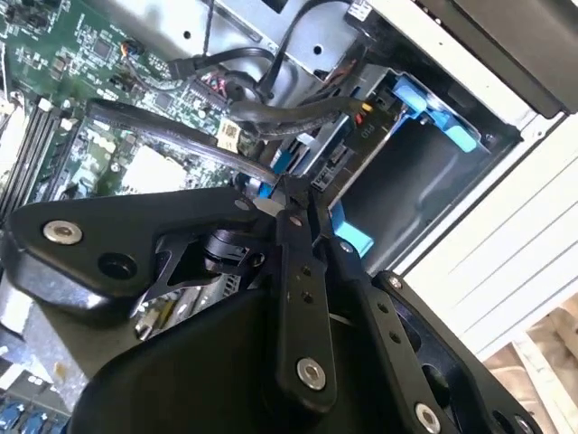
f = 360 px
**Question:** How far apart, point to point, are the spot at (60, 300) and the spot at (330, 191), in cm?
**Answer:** 14.5 cm

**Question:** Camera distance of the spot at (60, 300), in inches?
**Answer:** 2.5 in

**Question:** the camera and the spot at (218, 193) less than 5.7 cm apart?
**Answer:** no

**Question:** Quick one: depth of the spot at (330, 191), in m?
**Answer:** 0.191 m

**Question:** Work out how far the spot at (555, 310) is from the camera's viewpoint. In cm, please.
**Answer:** 68.2 cm

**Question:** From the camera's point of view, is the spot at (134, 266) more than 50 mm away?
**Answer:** yes

